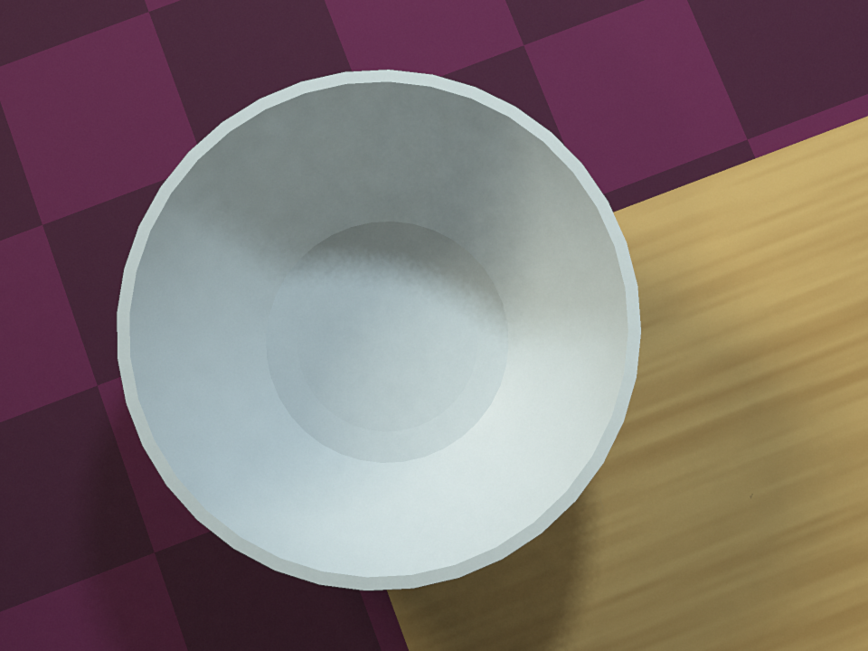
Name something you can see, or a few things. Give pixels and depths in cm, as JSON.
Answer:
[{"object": "bowl", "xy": [378, 330], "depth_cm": 29.9}]

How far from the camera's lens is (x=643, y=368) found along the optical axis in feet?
0.985

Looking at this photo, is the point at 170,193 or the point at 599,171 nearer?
the point at 170,193

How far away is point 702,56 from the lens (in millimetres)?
312

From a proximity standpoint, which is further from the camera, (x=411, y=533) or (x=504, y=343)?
(x=504, y=343)

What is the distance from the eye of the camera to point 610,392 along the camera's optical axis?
0.856 ft

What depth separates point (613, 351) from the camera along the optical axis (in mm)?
265

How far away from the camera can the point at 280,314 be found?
0.299 meters

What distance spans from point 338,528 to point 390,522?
0.013 metres

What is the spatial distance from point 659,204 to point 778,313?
0.044m

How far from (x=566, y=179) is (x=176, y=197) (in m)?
0.095

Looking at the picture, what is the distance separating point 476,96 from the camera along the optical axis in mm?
266

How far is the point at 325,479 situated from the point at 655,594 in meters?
0.093

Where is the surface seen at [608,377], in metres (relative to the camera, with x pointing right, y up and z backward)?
(0.042, -0.013, -0.265)

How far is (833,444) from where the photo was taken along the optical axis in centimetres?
29.7

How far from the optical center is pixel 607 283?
10.56 inches

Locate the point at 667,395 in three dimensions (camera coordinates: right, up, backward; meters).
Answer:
(0.064, -0.019, -0.299)

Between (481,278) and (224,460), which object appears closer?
(224,460)
